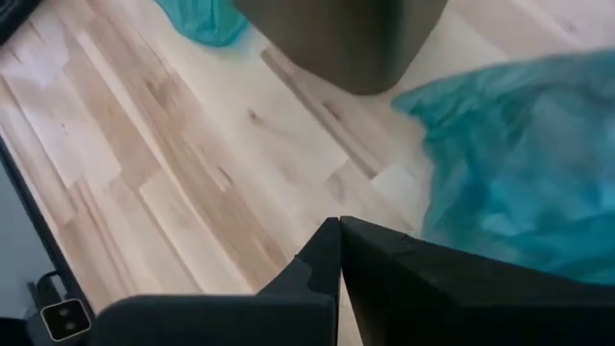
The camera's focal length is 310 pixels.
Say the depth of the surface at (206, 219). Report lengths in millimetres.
The depth is 359 mm.

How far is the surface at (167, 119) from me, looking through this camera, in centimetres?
38.7 cm or so.

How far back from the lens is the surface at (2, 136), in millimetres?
It's roughly 457 mm from the lens.

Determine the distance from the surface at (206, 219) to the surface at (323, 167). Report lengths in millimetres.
I'd say 150 mm.

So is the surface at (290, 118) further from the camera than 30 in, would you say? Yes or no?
no

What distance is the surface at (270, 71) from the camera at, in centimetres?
Its depth is about 35.8 cm.

